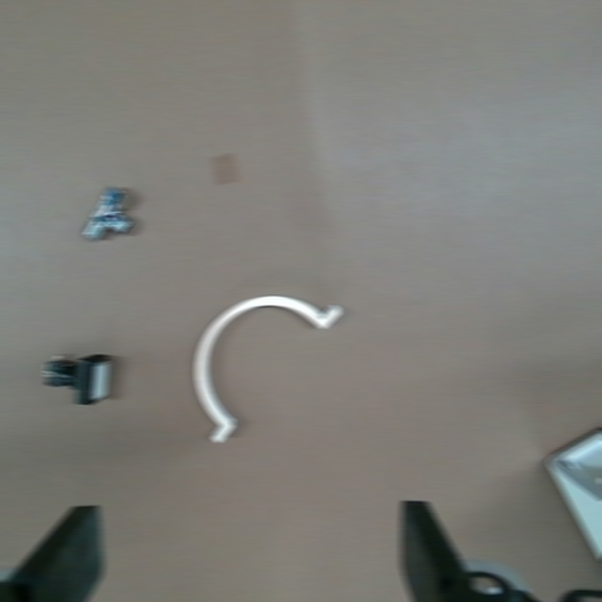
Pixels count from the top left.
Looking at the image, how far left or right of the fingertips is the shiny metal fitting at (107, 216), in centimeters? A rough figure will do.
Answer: Roughly 18 cm to the left.
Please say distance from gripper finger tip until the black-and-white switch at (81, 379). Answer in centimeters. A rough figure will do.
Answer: I estimate 42 cm.
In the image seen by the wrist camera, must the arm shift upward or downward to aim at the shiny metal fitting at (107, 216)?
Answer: Nudge it up.
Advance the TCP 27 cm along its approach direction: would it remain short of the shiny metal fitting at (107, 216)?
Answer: Yes.
